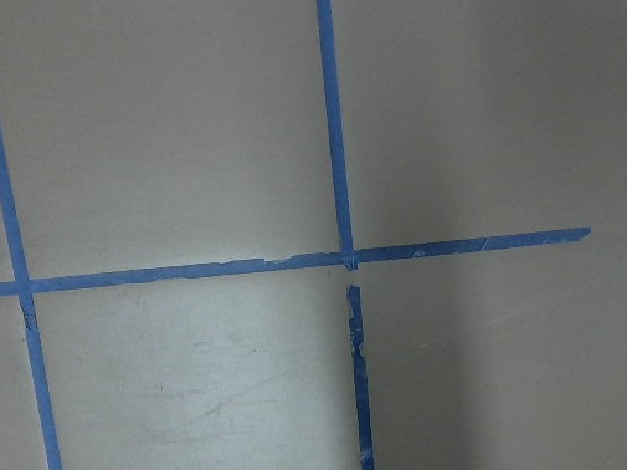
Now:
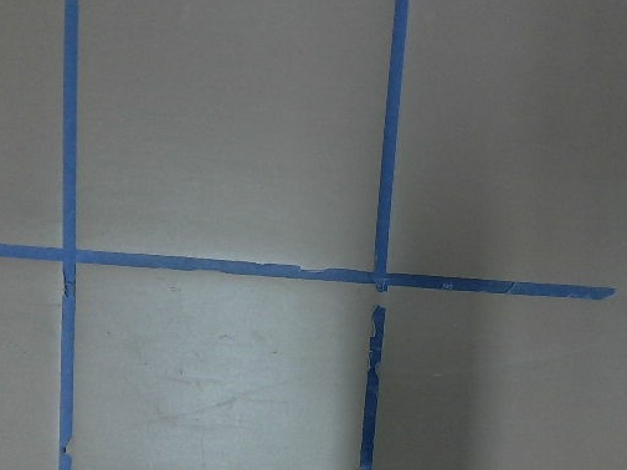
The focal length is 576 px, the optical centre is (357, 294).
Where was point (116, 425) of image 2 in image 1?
[105, 452]
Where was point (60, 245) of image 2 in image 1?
[12, 278]
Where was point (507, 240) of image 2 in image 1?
[472, 196]
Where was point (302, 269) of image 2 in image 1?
[266, 261]
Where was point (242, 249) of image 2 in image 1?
[201, 251]
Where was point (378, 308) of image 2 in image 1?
[351, 288]
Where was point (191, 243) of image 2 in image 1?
[147, 253]
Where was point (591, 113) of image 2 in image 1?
[537, 50]
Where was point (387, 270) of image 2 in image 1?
[355, 247]
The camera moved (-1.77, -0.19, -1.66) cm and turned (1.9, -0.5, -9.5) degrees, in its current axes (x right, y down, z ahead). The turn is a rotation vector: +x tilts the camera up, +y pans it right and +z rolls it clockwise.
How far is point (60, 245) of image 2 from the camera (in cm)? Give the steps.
Same point in image 1: (12, 278)
Lens distortion: small
Corrected for the turn = (12, 278) rotated by (-1.9, 0.5, 9.5) degrees = (25, 241)
Disparity in x = 25 - 60 = -35 px
Pixels from centre = 25 - 357 = -332 px
Depth = (focal length * move right - pixels from centre * move ahead) / disparity = (576 * (-1.77) - (-332) * (-1.66)) / (-35) = (-1019.52 - 551.12) / (-35) = -1570.64 / (-35) = 44.9 cm
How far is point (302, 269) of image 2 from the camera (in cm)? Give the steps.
Same point in image 1: (266, 261)
Lens distortion: small
Corrected for the turn = (266, 261) rotated by (-1.9, 0.5, 9.5) degrees = (276, 266)
Disparity in x = 276 - 302 = -26 px
Pixels from centre = 276 - 357 = -81 px
Depth = (focal length * move right - pixels from centre * move ahead) / disparity = (576 * (-1.77) - (-81) * (-1.66)) / (-26) = (-1019.52 - 134.46) / (-26) = -1153.98 / (-26) = 44.4 cm
